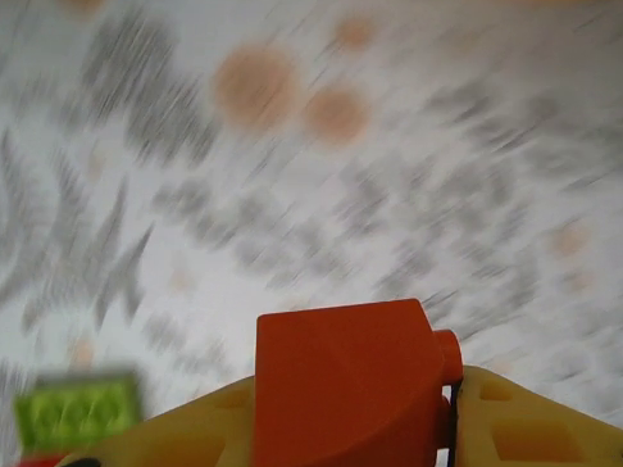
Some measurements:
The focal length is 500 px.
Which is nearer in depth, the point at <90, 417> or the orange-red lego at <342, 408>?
The orange-red lego at <342, 408>

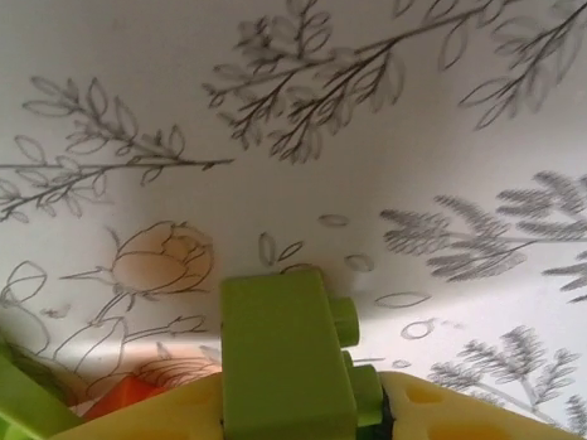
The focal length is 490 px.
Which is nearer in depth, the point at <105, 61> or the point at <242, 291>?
The point at <105, 61>

